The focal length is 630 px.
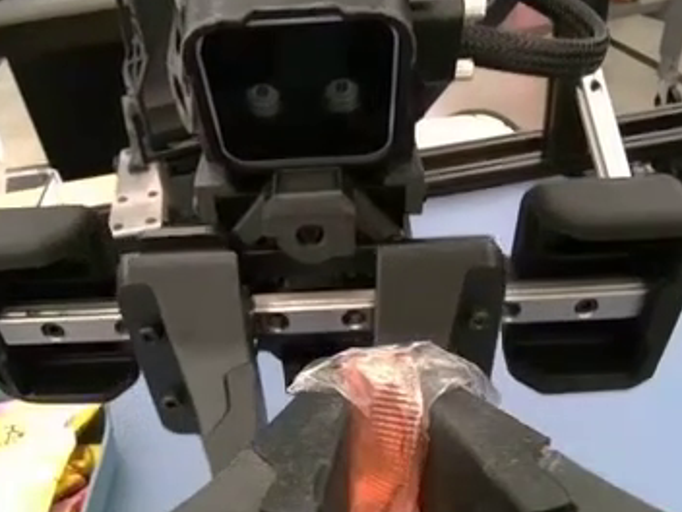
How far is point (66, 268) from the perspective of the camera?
6.34 inches

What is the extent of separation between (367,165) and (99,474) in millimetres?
263

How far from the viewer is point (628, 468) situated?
346 mm

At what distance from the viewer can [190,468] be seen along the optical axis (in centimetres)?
36.8

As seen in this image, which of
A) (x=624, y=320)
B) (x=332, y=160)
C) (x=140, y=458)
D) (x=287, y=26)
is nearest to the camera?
(x=287, y=26)

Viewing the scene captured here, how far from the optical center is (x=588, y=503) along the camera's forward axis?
6.1cm

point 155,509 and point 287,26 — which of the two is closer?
point 287,26

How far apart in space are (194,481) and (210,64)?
0.953 feet

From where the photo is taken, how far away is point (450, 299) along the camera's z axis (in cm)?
13.7

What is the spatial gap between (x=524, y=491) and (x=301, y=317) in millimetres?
100

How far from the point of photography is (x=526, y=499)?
0.062m

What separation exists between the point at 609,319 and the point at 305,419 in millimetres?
127

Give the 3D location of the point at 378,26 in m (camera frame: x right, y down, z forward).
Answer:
(0.007, -0.046, 0.131)

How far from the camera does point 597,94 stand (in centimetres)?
57.6

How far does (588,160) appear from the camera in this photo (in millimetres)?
605

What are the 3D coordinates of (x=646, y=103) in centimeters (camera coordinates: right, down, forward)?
(129.7, -64.4, 275.3)

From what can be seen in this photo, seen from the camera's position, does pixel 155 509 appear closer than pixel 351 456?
No

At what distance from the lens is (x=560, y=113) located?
60.2 cm

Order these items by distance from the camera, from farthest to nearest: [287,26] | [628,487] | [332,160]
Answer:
[628,487]
[332,160]
[287,26]

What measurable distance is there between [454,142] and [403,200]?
53.6cm

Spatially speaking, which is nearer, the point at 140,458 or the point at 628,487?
the point at 628,487

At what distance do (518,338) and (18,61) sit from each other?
1.005 m

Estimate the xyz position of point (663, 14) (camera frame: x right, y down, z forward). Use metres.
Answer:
(1.385, -1.033, 2.802)
